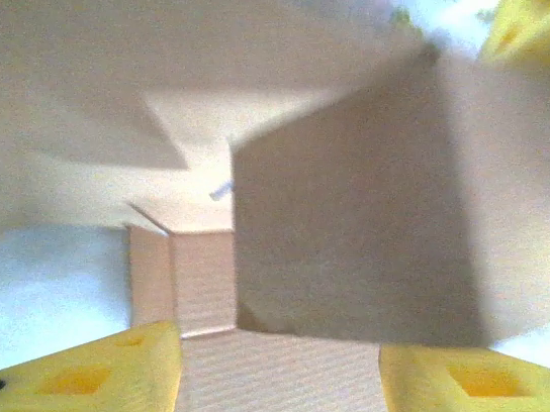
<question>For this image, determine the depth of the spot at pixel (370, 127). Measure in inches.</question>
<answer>around 2.6 inches</answer>
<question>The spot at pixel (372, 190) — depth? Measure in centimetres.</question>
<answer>around 6.7 centimetres</answer>
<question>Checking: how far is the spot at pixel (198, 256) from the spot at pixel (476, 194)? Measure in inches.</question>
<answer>around 5.9 inches</answer>
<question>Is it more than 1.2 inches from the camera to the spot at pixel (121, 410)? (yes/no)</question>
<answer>yes</answer>
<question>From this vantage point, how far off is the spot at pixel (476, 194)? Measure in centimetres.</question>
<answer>around 6.4 centimetres</answer>
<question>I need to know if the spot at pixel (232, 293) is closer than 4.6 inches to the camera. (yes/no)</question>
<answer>no</answer>
